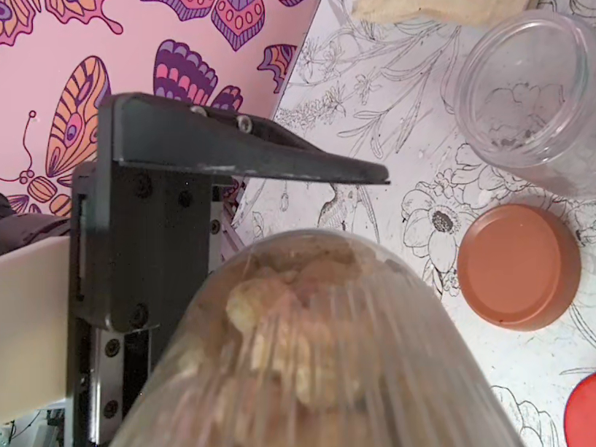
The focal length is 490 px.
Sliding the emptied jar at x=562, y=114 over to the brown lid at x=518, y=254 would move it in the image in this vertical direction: down.
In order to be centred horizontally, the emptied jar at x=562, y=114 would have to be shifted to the left.
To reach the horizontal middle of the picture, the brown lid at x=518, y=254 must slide left.
